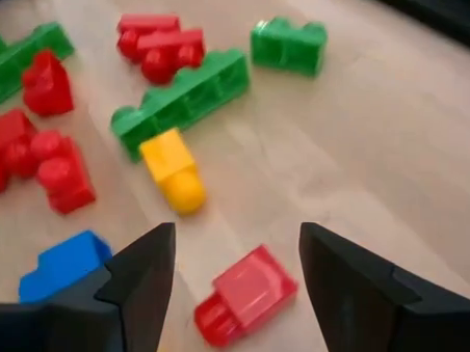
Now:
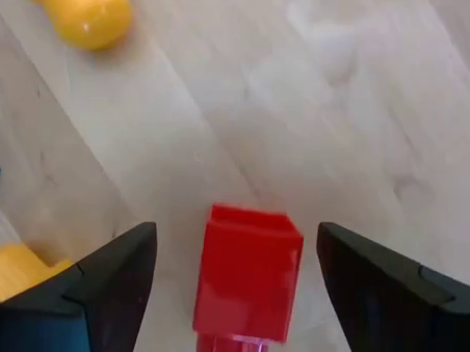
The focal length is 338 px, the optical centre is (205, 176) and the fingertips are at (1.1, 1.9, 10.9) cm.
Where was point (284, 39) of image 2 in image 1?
[287, 208]
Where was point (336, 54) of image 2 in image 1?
[317, 214]
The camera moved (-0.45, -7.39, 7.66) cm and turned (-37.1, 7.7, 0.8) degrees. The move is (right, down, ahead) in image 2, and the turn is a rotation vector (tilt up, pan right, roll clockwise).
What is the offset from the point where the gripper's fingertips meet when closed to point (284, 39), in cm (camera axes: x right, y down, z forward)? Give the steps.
In image 1: (287, 208)
Lens distortion: small
Corrected for the turn = (287, 208) rotated by (37.1, -7.7, -0.8) degrees = (247, -32)
Parallax in y = -32 - 39 = -71 px
Pixels from centre = -32 - 176 = -208 px
Depth = (focal length * move down - pixels from centre * move ahead) / parallax = (338 * (-7.39) - (-208) * 7.66) / (-71) = (-2497.82 - (-1593.28)) / (-71) = -904.54 / (-71) = 12.7 cm
Right of the camera = (x - centre x) * depth / focal length = (284 - 205) * 12.7 / 338 = 3.0 cm
Down from the camera = (y - centre y) * depth / focal length = (39 - 176) * 12.7 / 338 = -5.1 cm
From the fingertips = (right, down, depth) - fingertips = (3.0, -5.1, 12.7) - (1.1, 1.9, 10.9) = (1.9, -7.0, 1.8) cm
Between the fingers? no
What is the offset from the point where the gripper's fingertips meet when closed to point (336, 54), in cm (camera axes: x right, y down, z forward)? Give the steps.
In image 1: (317, 214)
Lens distortion: small
Corrected for the turn = (317, 214) rotated by (37.1, -7.7, -0.8) degrees = (279, -23)
Parallax in y = -23 - 54 = -77 px
Pixels from centre = -23 - 176 = -199 px
Depth = (focal length * move down - pixels from centre * move ahead) / parallax = (338 * (-7.39) - (-199) * 7.66) / (-77) = (-2497.82 - (-1524.34)) / (-77) = -973.48 / (-77) = 12.6 cm
Right of the camera = (x - centre x) * depth / focal length = (336 - 205) * 12.6 / 338 = 4.9 cm
Down from the camera = (y - centre y) * depth / focal length = (54 - 176) * 12.6 / 338 = -4.5 cm
From the fingertips = (right, down, depth) - fingertips = (4.9, -4.5, 12.6) - (1.1, 1.9, 10.9) = (3.8, -6.4, 1.7) cm
Between the fingers? no
